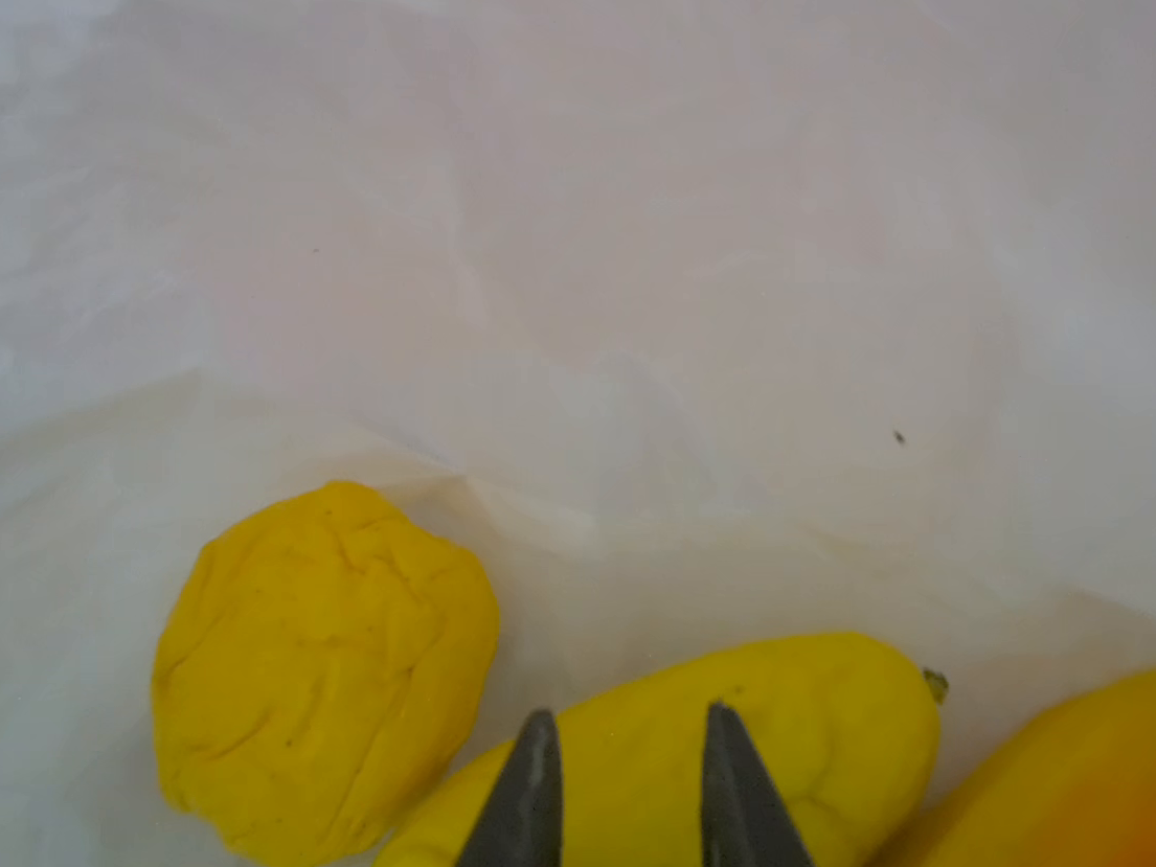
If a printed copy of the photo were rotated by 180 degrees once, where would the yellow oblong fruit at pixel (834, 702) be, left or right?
left
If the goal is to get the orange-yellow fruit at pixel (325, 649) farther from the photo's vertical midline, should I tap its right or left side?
right
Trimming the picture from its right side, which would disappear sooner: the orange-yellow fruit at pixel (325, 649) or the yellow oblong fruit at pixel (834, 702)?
the yellow oblong fruit
